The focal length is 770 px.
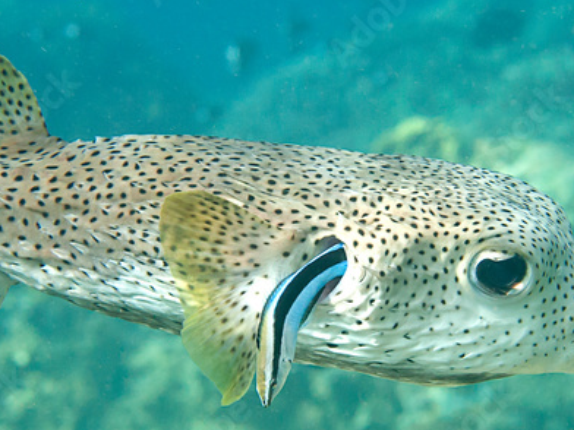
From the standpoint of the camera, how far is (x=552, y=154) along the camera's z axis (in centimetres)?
958

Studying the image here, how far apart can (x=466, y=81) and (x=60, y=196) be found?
15462mm

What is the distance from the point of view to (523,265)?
77.2 inches

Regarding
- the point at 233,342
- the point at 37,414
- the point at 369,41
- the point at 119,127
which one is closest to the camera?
the point at 233,342

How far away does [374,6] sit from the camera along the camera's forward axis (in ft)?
84.8

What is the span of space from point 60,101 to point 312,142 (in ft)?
19.2

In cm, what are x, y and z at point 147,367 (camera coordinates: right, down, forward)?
(-179, 197, 994)

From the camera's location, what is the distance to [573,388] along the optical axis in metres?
8.19

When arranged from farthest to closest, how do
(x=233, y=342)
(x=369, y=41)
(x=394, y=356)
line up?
(x=369, y=41) → (x=394, y=356) → (x=233, y=342)

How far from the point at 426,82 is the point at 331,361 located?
51.4 feet

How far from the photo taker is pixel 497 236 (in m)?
1.96

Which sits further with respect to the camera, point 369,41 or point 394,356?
point 369,41

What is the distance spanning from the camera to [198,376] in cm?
944

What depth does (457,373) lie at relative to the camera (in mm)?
2183

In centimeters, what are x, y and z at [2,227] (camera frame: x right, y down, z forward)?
(-87, 4, 239)

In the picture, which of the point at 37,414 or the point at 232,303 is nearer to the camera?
the point at 232,303

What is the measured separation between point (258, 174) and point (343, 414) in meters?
6.87

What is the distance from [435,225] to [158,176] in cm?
82

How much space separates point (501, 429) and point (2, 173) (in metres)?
6.92

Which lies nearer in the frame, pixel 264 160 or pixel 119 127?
pixel 264 160

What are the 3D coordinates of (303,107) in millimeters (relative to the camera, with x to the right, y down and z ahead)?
(417, -2547, 18513)

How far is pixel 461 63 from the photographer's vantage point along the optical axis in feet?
57.0

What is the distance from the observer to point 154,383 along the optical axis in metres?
9.67
